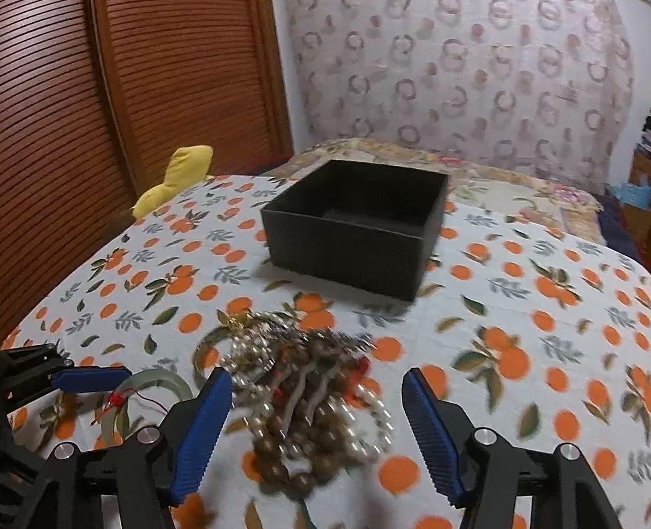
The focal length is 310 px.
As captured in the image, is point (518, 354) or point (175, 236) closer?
point (518, 354)

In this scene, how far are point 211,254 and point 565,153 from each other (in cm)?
214.7

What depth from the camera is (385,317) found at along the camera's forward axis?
21.7 cm

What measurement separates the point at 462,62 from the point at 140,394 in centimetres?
214.8

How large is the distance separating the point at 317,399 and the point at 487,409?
10.1 centimetres

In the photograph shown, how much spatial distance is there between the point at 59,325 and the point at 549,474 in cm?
39.4

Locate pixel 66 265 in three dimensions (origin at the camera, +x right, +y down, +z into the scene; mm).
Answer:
(-713, -20, 641)

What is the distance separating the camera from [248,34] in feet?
3.306

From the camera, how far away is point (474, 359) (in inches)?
7.04

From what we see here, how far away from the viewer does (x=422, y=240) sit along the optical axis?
0.191m

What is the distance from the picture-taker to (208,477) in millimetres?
131

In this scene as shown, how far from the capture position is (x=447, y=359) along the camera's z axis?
0.181 metres

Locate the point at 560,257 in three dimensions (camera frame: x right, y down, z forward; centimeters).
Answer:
(24.0, -1.4, 25.3)

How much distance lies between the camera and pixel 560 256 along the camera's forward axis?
255 millimetres

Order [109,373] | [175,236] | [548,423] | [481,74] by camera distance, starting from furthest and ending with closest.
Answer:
[481,74]
[175,236]
[109,373]
[548,423]

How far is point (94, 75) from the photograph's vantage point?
0.570 metres

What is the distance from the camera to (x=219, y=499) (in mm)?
121

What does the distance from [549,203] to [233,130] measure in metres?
1.242

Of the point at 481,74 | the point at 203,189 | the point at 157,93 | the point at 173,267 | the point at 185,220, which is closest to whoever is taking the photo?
the point at 173,267

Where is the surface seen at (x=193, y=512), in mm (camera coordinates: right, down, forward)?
(-69, 128, 113)

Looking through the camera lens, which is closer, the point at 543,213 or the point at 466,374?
the point at 466,374

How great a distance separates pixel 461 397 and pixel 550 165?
6.941ft

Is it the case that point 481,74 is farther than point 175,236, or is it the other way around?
point 481,74
